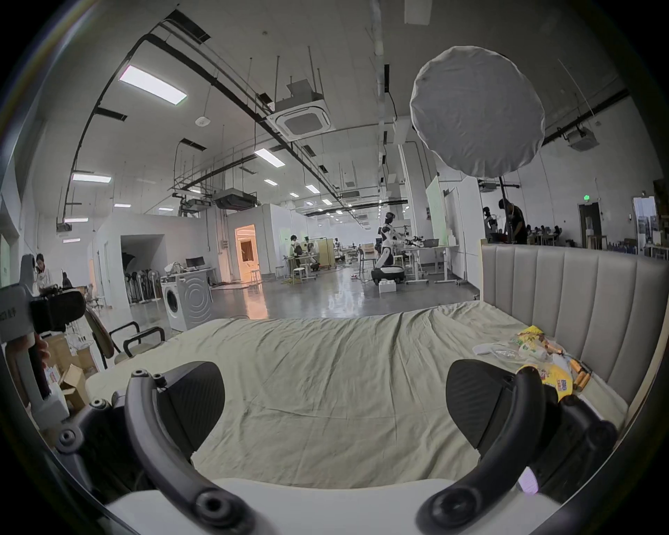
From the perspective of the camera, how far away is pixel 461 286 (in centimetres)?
305.7

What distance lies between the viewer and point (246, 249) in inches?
299.82

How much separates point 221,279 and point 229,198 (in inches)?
122.76

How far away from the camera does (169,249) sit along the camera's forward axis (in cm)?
547.0

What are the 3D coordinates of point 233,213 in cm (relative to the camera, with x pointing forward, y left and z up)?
(740.6, 422.8, 226.3)

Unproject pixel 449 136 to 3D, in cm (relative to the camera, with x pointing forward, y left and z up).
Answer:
(87.7, -68.4, 78.2)

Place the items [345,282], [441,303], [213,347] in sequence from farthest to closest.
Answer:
1. [345,282]
2. [441,303]
3. [213,347]

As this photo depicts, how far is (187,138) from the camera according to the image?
14.192 feet

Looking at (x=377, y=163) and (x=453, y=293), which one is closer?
(x=453, y=293)

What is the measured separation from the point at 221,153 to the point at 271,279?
16.958 feet

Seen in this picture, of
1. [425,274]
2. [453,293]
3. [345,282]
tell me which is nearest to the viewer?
[453,293]

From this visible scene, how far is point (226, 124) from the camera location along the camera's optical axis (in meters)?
4.359

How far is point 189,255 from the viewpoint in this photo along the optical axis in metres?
6.311

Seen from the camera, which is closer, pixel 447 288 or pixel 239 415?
pixel 239 415

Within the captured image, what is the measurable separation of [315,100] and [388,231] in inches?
116.71

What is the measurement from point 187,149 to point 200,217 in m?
2.989

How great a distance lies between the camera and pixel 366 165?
7.526 metres

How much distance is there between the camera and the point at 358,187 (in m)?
7.694

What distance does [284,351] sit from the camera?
0.815 metres

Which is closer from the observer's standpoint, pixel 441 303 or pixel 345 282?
pixel 441 303

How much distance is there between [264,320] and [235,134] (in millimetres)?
6534

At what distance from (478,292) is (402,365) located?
278.5 centimetres

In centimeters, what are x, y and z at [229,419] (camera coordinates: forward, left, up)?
(39.2, 29.2, -42.2)
